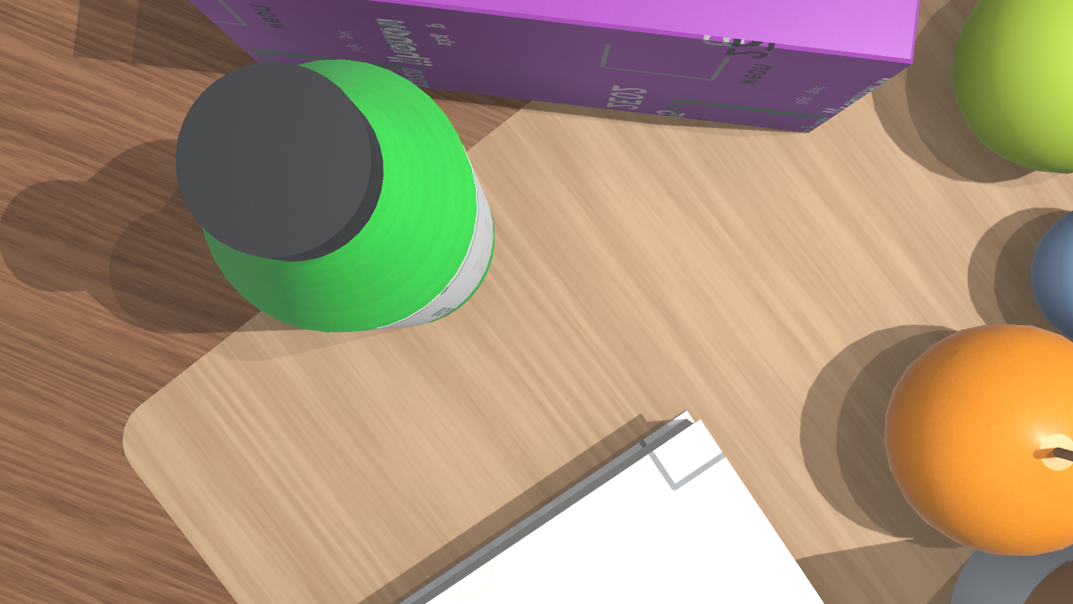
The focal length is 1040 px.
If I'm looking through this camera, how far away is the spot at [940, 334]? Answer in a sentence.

It's about 12.6 in away.

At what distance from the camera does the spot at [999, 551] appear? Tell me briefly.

Roughly 11.0 in.

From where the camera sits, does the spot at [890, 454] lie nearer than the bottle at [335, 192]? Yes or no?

no

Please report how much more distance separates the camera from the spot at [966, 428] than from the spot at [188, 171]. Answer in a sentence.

My estimate is 4.3 in.

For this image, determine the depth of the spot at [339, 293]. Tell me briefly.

Close to 7.6 in.

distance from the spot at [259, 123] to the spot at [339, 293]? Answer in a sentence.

That's roughly 1.7 in.

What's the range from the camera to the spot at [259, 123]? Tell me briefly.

Maybe 6.3 in.

